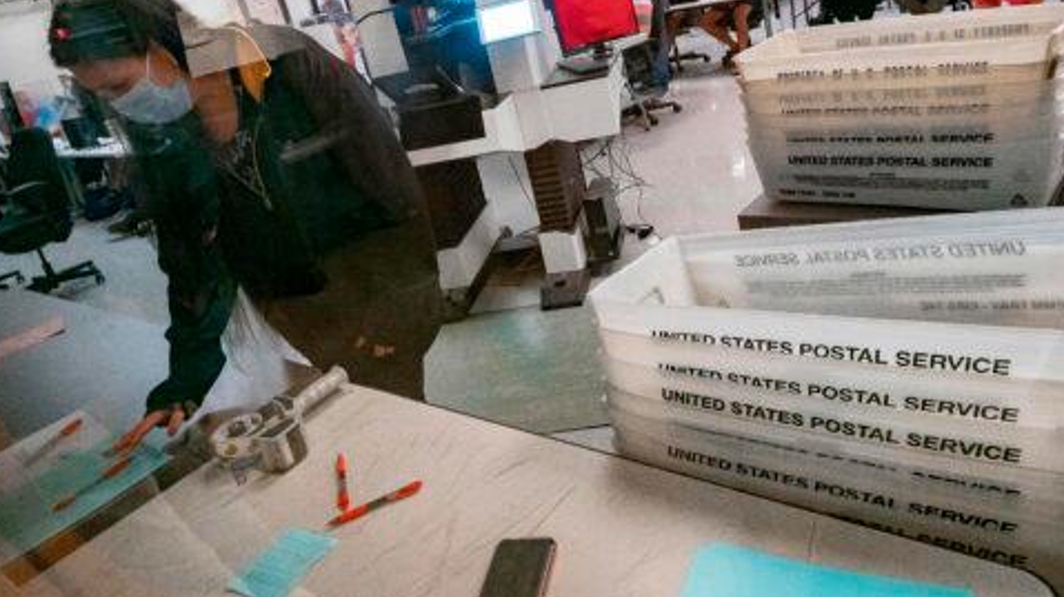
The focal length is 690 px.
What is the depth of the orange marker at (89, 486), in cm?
83.3
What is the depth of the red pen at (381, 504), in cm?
74.6
